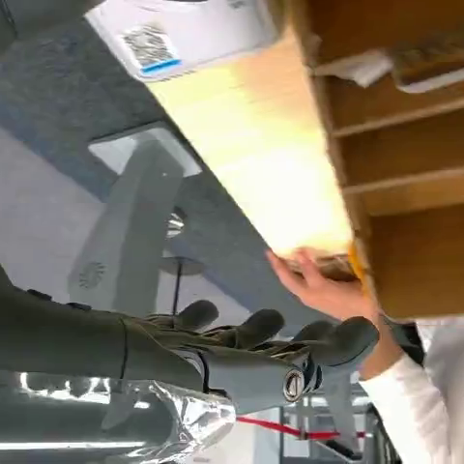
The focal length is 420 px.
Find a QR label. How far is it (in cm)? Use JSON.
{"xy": [146, 41], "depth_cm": 19.9}
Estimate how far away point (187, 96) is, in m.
0.273
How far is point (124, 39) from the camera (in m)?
0.199
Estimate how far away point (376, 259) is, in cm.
23.7
